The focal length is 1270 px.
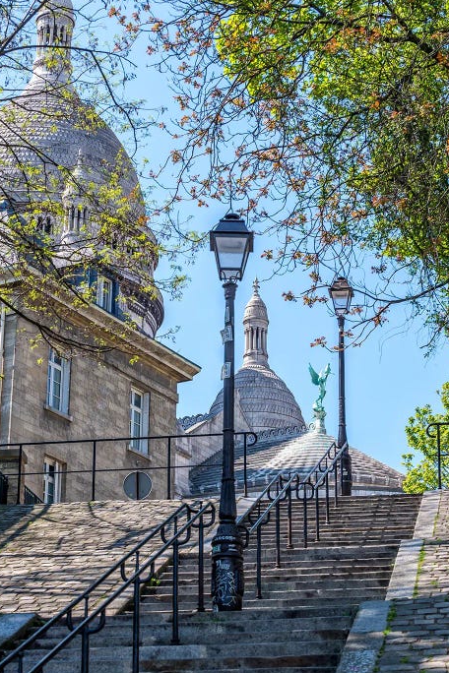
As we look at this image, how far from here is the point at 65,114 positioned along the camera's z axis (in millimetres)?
18204

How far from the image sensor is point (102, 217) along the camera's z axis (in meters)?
18.8

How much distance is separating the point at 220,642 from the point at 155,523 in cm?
696

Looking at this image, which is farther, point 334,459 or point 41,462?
point 41,462

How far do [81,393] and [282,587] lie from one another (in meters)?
21.1

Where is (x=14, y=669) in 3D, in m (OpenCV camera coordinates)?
(-1.91, 3.03, 11.59)

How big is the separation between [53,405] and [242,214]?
60.6 ft

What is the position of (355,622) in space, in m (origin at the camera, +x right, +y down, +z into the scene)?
(1.16, 2.52, 11.21)

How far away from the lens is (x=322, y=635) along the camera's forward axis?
37.2ft

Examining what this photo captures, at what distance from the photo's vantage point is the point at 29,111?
17.4 m

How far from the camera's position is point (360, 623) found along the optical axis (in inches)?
439

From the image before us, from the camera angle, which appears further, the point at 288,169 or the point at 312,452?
the point at 312,452

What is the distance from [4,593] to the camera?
49.2 ft

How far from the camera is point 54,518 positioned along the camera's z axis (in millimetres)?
19892

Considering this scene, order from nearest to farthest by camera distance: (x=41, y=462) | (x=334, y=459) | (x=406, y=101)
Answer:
(x=406, y=101)
(x=334, y=459)
(x=41, y=462)

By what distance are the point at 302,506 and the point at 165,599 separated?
532 centimetres

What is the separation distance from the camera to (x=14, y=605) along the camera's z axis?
14.3 m

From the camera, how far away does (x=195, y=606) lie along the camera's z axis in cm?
1339

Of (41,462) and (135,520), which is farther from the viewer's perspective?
(41,462)

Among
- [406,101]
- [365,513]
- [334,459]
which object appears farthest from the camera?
[334,459]

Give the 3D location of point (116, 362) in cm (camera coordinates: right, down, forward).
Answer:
(-306, 74, 3609)

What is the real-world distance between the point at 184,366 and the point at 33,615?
26030 millimetres

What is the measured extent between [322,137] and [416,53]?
1.87 meters
